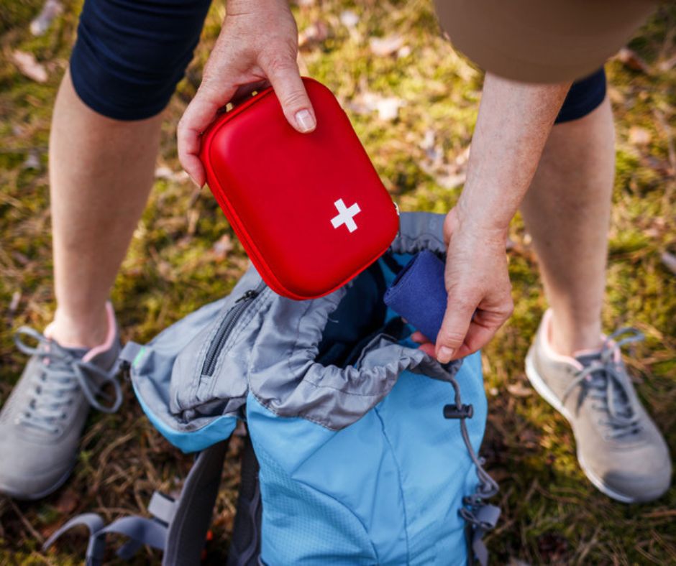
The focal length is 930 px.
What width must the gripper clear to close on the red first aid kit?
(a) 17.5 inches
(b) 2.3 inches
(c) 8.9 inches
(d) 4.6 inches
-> d
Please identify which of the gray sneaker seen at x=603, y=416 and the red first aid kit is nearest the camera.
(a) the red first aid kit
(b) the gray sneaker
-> a
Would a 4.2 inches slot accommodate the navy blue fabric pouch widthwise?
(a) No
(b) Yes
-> b
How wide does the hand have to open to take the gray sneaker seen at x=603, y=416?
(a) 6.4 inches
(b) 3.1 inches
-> b
